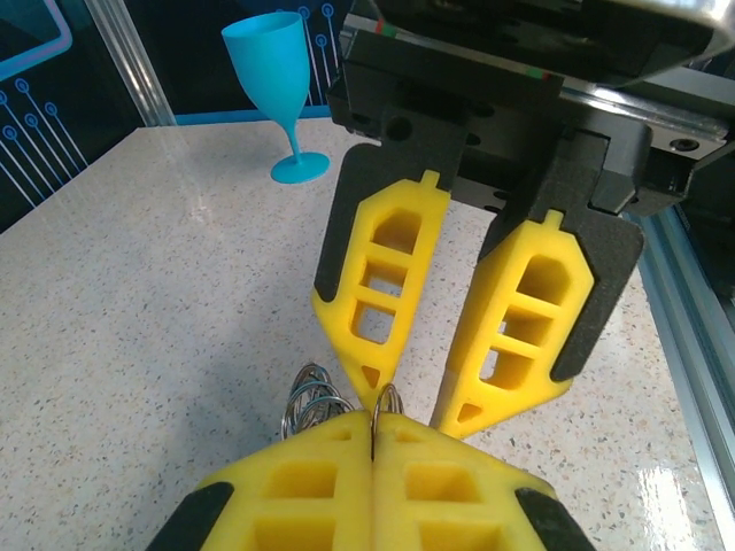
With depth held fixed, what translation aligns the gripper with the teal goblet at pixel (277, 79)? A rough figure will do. 0.10 m to the left, 0.04 m up
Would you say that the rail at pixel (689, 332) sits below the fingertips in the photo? No
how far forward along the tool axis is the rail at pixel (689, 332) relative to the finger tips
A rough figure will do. Approximately 0.19 m
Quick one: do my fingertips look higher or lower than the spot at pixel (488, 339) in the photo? Lower
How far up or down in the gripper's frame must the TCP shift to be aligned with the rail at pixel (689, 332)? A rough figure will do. 0.10 m down
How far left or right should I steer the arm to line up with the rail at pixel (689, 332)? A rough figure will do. 0.22 m to the right
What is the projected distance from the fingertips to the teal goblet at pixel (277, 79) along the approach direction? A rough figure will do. Approximately 0.43 m
